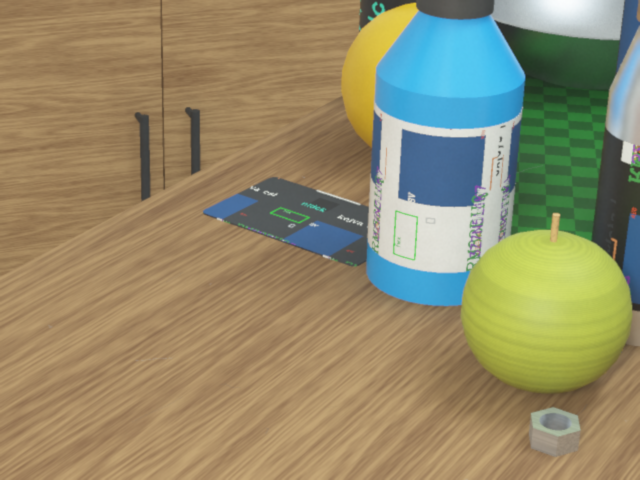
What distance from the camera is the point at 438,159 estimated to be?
0.571 metres

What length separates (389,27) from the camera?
696 millimetres

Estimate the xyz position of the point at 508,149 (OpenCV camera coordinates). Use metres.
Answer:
(0.074, -0.035, 0.580)

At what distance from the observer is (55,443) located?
502mm

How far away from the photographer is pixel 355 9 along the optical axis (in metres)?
1.753

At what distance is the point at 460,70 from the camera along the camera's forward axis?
0.561m

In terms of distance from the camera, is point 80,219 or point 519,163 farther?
point 80,219

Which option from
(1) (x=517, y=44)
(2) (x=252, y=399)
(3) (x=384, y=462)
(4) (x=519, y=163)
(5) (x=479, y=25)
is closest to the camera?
(3) (x=384, y=462)

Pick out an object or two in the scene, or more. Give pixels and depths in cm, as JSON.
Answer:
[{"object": "bottle", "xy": [442, 151], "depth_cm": 56.9}, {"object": "nut", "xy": [554, 432], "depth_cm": 50.2}]

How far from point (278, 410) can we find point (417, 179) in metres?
0.111

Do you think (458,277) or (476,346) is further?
(458,277)

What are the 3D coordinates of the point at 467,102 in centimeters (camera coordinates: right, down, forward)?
(5.6, -5.2, 56.1)

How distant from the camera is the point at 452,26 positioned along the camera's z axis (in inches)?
22.17

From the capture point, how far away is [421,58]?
0.565 meters

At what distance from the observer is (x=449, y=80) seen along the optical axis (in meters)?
0.560

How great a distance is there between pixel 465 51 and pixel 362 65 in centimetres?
14.0

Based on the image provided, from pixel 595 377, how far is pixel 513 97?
11.5cm

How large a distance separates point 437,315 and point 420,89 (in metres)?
0.092
